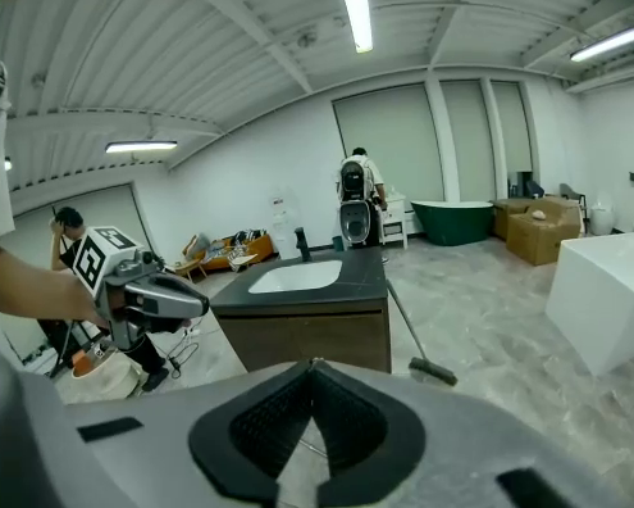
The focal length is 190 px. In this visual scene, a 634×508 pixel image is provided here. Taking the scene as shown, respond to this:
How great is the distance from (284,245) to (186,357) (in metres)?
2.380

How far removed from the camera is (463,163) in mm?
2677

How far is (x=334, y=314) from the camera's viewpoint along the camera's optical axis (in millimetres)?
691

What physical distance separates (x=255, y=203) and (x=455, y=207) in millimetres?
3440

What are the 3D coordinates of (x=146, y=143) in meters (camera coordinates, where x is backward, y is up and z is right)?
(-2.059, 1.667, -2.455)

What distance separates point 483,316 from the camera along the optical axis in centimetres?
123.8

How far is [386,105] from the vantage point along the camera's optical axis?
272.3 centimetres

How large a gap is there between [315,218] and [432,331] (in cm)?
273.0

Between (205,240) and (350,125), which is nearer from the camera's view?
(350,125)

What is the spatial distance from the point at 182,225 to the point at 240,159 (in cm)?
229.6

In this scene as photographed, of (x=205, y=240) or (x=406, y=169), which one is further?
(x=205, y=240)

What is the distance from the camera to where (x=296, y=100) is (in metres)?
2.916

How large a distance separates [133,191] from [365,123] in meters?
4.889

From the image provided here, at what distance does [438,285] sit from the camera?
71.04 inches

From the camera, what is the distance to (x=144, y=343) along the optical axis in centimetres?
129.5

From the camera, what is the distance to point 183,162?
3819mm

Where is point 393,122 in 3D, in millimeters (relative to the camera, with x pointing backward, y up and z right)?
(-2792, 2175, 1273)

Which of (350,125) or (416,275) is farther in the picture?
(350,125)

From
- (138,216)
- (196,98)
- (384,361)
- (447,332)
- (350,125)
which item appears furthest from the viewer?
(138,216)

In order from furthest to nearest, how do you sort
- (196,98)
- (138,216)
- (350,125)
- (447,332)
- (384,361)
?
(138,216), (350,125), (196,98), (447,332), (384,361)

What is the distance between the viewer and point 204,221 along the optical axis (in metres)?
4.203

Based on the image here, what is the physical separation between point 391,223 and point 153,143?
3.830 metres

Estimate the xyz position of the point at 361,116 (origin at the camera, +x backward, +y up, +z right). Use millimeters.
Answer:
(-2877, 2314, 761)
